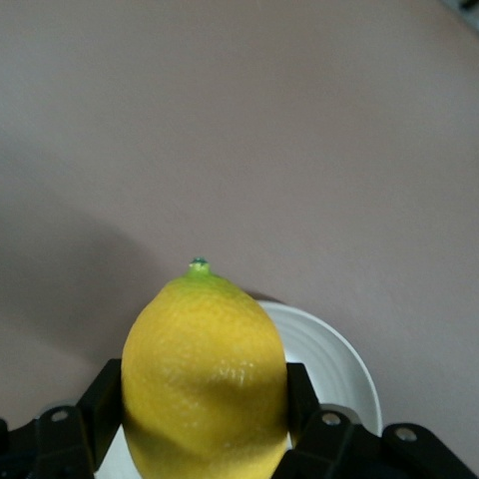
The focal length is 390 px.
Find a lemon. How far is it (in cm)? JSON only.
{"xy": [204, 373], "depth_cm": 12.1}
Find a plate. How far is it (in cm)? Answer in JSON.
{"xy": [339, 374], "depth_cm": 28.5}
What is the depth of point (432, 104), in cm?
32.8
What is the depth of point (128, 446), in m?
0.135
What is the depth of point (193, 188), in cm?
28.5
